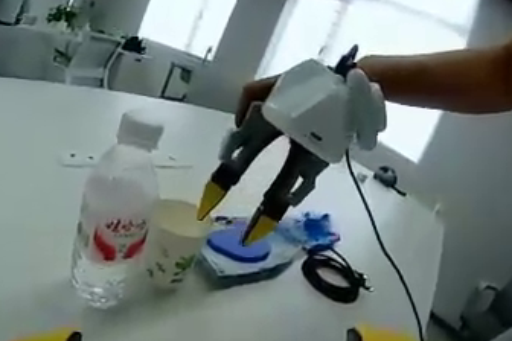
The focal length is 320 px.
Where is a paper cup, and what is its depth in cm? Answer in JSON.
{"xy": [177, 238], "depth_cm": 29.3}
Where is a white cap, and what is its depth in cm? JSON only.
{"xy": [139, 131], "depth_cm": 21.8}
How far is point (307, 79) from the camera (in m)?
0.227
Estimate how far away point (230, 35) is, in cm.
318.4
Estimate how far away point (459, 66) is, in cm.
25.7
